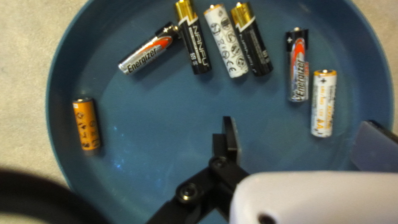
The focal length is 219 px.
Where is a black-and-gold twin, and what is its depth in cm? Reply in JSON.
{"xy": [192, 40], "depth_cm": 14.7}
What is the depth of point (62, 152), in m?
0.18
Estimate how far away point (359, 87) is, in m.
0.16
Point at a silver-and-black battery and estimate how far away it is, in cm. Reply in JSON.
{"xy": [299, 70], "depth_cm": 15.0}
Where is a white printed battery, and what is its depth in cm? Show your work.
Location: (226, 41)
Edges: (216, 44), (236, 36)
Span in the image = √((236 − 216)² + (44 − 36)²) = 22 px
Physical span ≈ 1.4 cm
Depth = focal length × physical span / span in the image = 219 × 1.4 / 22 = 13.9 cm
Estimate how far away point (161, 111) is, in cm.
18.2
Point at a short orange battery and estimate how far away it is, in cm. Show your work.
Location: (87, 124)
Edges: (82, 99), (91, 150)
Span in the image = √((91 − 82)² + (150 − 99)²) = 52 px
Physical span ≈ 4.4 cm
Depth = focal length × physical span / span in the image = 219 × 4.4 / 52 = 18.5 cm
